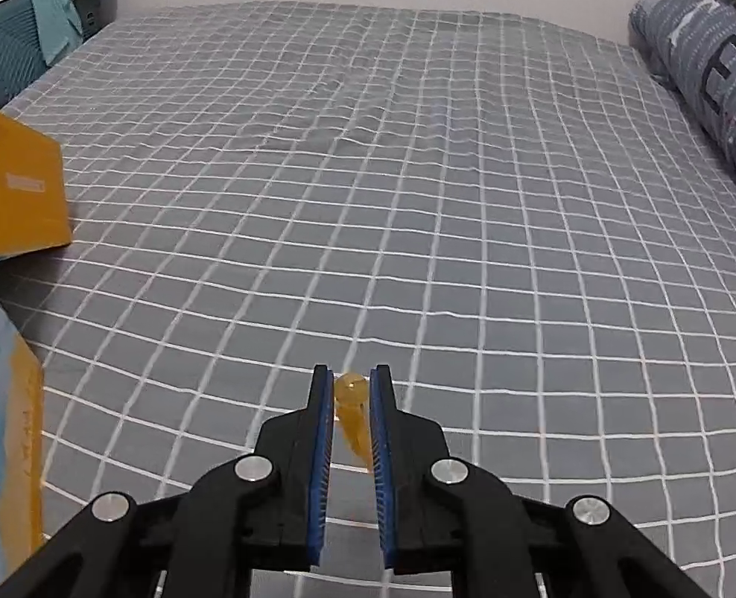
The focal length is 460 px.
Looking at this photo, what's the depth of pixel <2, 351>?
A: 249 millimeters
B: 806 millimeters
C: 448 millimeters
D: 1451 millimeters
A
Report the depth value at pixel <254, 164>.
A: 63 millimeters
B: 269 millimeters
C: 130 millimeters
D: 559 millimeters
D
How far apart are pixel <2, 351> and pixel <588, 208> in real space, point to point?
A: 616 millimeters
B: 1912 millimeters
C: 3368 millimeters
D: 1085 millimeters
A
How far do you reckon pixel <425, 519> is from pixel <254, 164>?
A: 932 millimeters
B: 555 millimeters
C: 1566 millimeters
B
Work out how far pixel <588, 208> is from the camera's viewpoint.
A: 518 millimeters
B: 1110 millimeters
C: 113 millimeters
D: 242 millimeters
A
